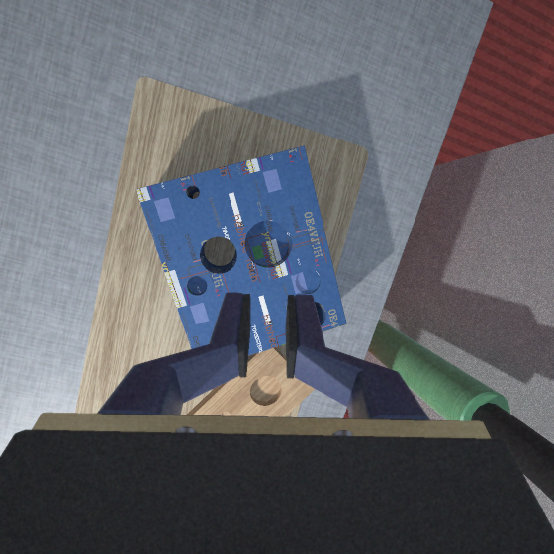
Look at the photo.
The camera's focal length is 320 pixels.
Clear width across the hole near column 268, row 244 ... 54 millimetres
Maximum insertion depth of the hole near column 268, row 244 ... 21 millimetres
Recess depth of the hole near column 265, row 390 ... 11 millimetres
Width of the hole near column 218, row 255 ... 41 millimetres
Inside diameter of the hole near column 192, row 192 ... 14 millimetres
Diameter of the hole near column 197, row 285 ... 22 millimetres
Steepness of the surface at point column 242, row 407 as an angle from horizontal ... 0 degrees
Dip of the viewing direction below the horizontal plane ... 77 degrees
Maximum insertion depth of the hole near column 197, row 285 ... 11 millimetres
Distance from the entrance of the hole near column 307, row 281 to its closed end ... 3 millimetres
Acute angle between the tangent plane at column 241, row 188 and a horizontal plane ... 0 degrees
